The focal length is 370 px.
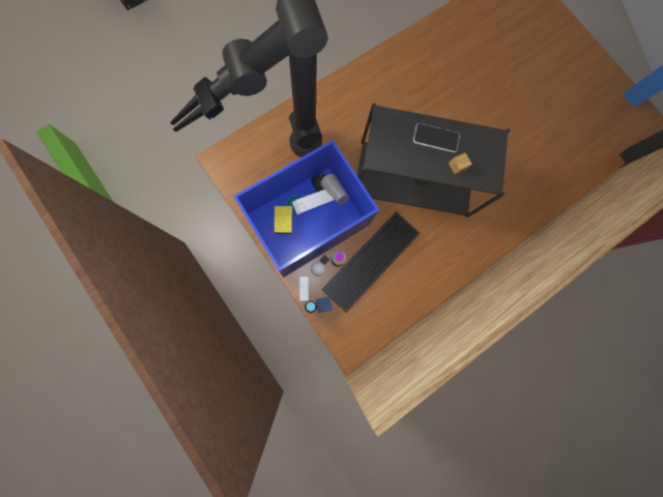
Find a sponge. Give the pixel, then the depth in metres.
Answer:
(283, 220), 1.392 metres

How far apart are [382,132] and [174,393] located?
0.994 m

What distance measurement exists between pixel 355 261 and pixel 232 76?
2.510ft

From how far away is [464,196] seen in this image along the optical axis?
1507 mm

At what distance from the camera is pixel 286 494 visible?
6.678 feet

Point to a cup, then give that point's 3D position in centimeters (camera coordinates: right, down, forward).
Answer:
(335, 188), at (1.3, -21.4, 132.2)

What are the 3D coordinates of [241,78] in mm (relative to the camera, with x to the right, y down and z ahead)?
(-244, -464, 1000)

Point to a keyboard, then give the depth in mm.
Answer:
(370,262), 1434 mm

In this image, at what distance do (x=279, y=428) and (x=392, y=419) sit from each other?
1528 millimetres

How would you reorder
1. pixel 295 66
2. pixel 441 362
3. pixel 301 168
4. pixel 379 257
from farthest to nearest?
1. pixel 379 257
2. pixel 301 168
3. pixel 295 66
4. pixel 441 362

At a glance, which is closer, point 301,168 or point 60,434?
point 301,168

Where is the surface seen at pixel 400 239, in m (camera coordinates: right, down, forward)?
(0.273, -0.035, 1.454)

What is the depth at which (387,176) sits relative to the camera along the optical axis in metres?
1.503

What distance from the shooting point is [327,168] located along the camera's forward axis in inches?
59.21

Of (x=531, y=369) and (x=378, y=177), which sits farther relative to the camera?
(x=531, y=369)

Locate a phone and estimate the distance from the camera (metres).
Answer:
(436, 138), 1.239 metres

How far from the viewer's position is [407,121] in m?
1.253

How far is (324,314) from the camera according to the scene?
1.403 m

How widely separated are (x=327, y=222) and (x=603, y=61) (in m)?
1.473

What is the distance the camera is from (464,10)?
1.678 m

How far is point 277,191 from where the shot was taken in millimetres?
1406
